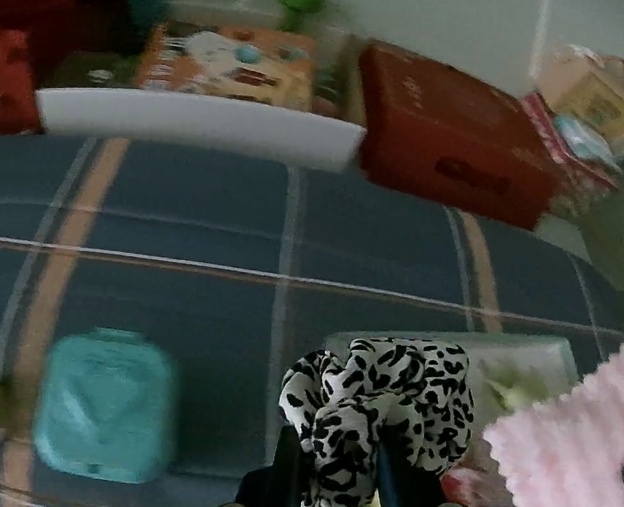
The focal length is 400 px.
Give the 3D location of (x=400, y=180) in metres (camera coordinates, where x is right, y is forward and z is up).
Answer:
(0.126, 0.570, 0.109)

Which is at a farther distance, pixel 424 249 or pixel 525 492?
pixel 424 249

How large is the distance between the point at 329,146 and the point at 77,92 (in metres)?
0.319

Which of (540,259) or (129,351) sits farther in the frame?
(540,259)

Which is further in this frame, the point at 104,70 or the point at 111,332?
the point at 104,70

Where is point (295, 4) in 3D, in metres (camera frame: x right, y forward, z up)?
(-0.032, 0.556, 0.405)

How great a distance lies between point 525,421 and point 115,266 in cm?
33.1

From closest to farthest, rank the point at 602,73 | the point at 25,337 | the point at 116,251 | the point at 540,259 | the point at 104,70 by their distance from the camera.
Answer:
the point at 25,337 < the point at 116,251 < the point at 104,70 < the point at 540,259 < the point at 602,73

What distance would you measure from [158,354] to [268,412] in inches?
4.50

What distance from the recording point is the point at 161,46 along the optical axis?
0.482 m

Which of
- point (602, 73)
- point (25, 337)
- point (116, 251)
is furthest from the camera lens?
point (602, 73)

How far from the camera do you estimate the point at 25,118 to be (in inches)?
15.96

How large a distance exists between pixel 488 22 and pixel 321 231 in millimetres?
559

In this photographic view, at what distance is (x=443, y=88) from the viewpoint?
60.8 centimetres

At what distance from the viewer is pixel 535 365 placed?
387 millimetres

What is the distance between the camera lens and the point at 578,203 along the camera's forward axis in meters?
0.699

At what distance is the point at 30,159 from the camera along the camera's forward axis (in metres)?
0.361

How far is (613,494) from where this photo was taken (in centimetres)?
13.8

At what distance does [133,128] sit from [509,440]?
0.483m

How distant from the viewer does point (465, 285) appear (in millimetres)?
425

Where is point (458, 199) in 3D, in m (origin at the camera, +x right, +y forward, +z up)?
(0.227, 0.600, 0.091)

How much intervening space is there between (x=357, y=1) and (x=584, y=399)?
0.680 m

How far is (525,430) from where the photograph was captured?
178 mm
